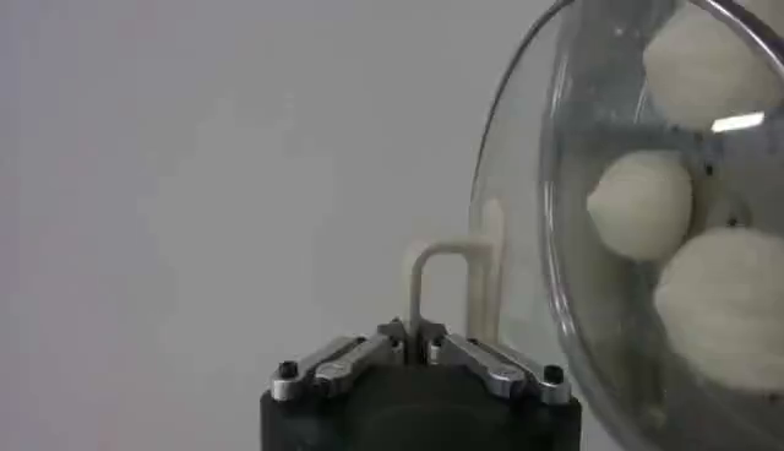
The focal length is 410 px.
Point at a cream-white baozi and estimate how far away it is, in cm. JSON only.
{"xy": [638, 202], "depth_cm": 25.9}
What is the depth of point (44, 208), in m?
0.519
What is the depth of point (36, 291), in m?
0.531
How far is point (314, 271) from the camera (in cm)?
53.6
